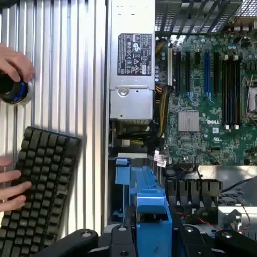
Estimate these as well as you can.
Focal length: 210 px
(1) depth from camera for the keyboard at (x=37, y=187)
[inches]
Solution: about 17.3 inches
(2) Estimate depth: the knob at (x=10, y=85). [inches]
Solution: about 17.2 inches
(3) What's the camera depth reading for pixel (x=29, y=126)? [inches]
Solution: about 18.2 inches
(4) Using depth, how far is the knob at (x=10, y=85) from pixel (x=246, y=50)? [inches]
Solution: about 19.9 inches
